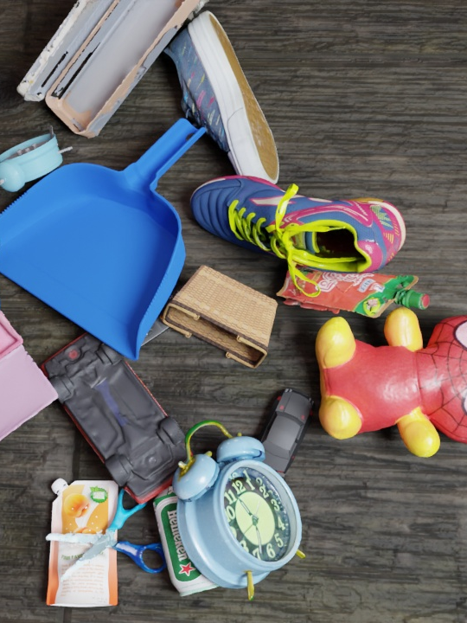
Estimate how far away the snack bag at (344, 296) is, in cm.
80.8
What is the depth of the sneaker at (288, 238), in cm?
80.9
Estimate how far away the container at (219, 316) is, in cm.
83.4
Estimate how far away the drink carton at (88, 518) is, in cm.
78.9
